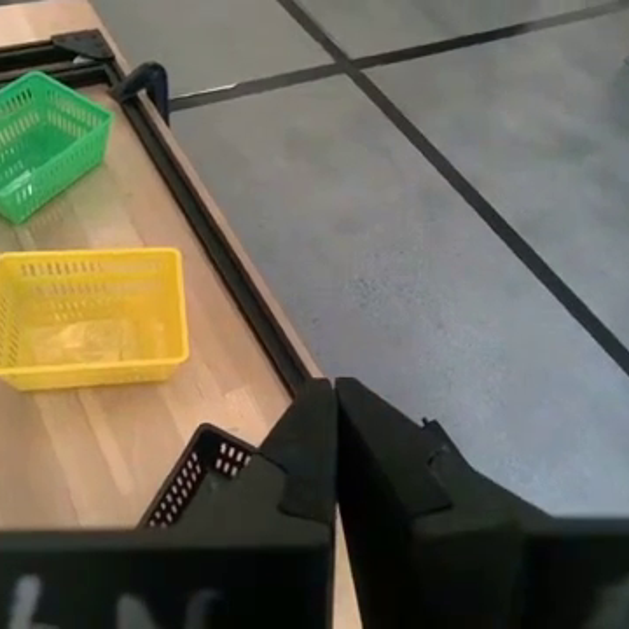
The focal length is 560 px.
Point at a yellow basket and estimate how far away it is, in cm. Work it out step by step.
Position in the image: (86, 306)
Endpoints: (80, 252), (85, 385)
Size in the image = √((85 - 80)² + (385 - 252)²) = 133 px
True size ≈ 11.3 cm
Depth = focal length · true size / size in the image = 560 · 11.3 / 133 = 47.6 cm
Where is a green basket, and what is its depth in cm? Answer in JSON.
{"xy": [16, 147], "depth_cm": 60.1}
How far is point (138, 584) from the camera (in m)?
0.033
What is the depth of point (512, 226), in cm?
180.4
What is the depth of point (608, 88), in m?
2.355
